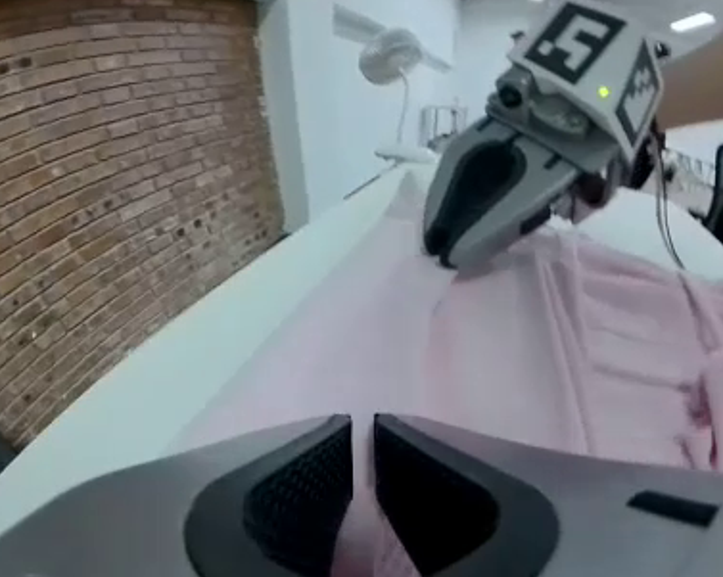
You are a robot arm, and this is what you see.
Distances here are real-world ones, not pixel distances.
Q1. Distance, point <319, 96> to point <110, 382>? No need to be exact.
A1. ~1684 millimeters

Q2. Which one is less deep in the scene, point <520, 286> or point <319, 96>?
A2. point <520, 286>

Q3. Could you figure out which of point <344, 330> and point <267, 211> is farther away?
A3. point <267, 211>

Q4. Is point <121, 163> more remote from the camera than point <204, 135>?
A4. nope

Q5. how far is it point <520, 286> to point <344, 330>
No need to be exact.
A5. ~128 millimeters

